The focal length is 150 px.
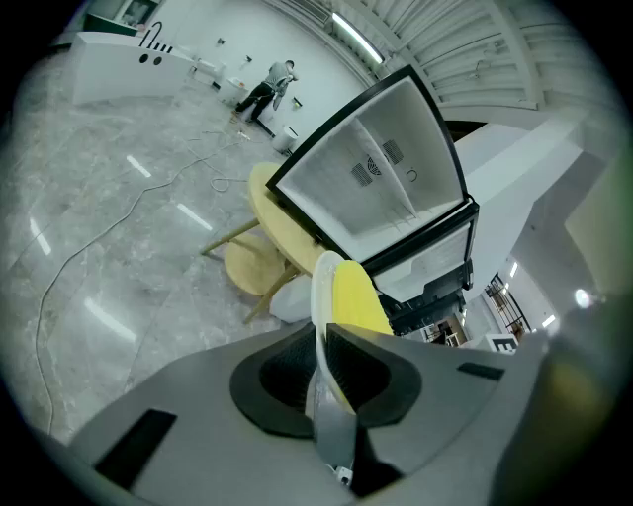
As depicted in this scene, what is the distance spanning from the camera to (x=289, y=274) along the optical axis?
2.049 ft

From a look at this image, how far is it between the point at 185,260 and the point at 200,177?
2.593 feet

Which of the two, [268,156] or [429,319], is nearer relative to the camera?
[429,319]

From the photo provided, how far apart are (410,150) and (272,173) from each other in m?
0.514

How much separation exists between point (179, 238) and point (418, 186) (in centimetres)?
128.4

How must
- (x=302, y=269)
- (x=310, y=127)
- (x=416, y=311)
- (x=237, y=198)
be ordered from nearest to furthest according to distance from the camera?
(x=302, y=269) < (x=237, y=198) < (x=416, y=311) < (x=310, y=127)

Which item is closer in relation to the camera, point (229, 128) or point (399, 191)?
point (399, 191)

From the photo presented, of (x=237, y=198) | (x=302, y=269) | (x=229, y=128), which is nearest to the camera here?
(x=302, y=269)

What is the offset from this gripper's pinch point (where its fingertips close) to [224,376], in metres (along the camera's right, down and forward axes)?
(-0.045, -0.004, -0.067)

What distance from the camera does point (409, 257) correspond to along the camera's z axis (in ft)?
1.450

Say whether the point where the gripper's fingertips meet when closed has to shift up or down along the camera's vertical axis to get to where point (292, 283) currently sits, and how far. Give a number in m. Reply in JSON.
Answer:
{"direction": "down", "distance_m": 0.163}

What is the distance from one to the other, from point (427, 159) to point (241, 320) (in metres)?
1.194

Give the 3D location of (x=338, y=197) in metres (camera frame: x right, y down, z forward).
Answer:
(0.085, -0.228, 0.587)

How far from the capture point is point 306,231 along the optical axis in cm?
46.6

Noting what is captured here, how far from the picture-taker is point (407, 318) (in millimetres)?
1534

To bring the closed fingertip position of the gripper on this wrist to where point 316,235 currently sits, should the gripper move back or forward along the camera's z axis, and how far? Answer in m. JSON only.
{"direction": "forward", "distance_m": 0.351}

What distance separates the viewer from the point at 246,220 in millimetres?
1222

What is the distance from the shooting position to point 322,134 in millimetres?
284

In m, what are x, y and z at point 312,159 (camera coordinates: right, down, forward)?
(-0.021, -0.341, 0.494)

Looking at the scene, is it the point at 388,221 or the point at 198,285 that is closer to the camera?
the point at 388,221

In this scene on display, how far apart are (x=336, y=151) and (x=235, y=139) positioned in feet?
6.919

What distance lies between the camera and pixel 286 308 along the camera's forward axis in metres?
0.926

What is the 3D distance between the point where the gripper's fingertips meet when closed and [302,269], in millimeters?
261

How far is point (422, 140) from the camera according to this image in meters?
0.337

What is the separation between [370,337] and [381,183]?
60.0 centimetres

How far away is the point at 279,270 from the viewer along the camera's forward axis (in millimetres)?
885

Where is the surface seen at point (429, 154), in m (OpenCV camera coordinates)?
(0.354, -0.312, 0.357)
